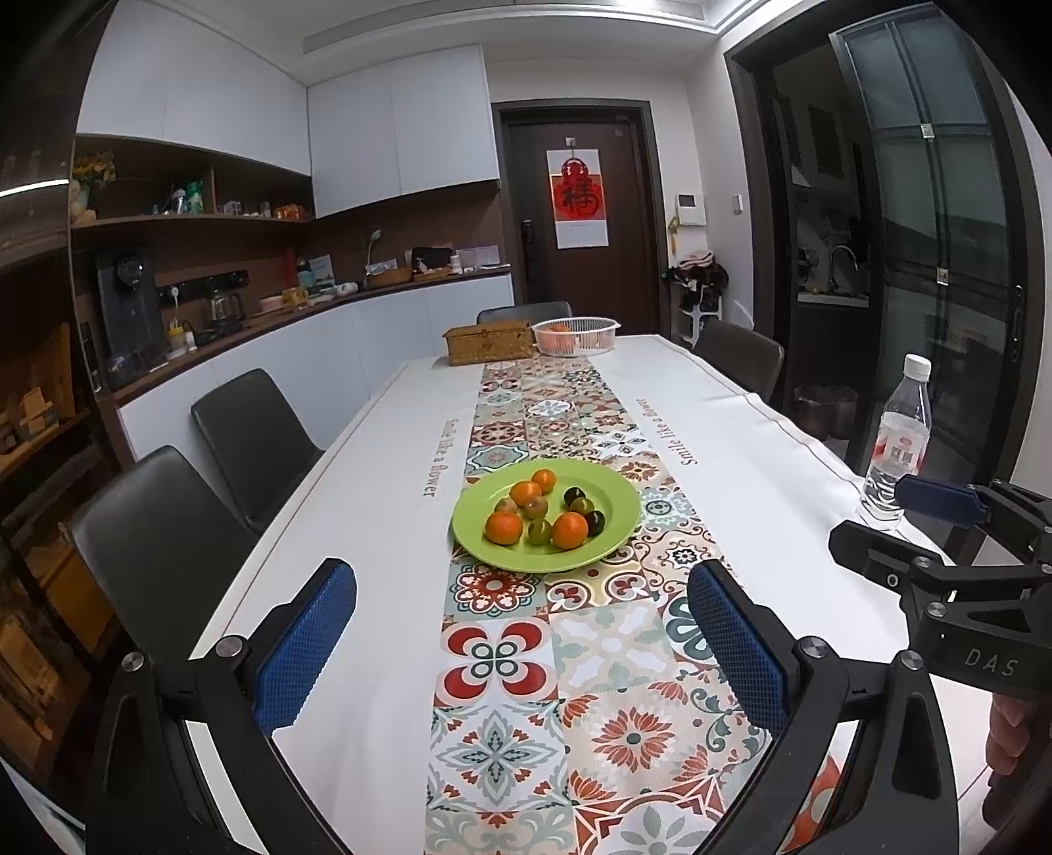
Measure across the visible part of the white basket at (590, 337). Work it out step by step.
Real size ≈ 23.3 cm
Edge pixels: (536, 339), (615, 333)
Size in pixels = sqrt((615 - 536)^2 + (339 - 333)^2) = 79 px
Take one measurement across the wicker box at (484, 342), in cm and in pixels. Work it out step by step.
Real size ≈ 25.5 cm
Edge pixels: (447, 347), (532, 337)
Size in pixels = sqrt((532 - 447)^2 + (347 - 337)^2) = 86 px
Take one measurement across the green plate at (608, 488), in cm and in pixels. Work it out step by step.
Real size ≈ 21.7 cm
Edge pixels: (452, 518), (640, 513)
Size in pixels = sqrt((640 - 452)^2 + (518 - 513)^2) = 188 px
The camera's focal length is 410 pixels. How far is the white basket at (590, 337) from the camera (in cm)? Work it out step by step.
Distance = focal length * real size / size in pixels = 410 * 23.3 / 79 = 120.9 cm
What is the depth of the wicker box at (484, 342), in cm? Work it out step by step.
Distance = focal length * real size / size in pixels = 410 * 25.5 / 86 = 121.6 cm
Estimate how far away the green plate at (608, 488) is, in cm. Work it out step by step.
Distance = focal length * real size / size in pixels = 410 * 21.7 / 188 = 47.3 cm
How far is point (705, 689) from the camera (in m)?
0.250
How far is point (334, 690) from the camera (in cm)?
28.0
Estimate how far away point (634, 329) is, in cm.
255.1
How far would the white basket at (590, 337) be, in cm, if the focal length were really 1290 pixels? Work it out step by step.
Distance = focal length * real size / size in pixels = 1290 * 23.3 / 79 = 380.5 cm
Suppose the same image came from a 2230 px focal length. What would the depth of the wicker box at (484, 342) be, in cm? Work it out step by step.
Distance = focal length * real size / size in pixels = 2230 * 25.5 / 86 = 661.2 cm
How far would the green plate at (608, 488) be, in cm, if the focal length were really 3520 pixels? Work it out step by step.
Distance = focal length * real size / size in pixels = 3520 * 21.7 / 188 = 406.3 cm
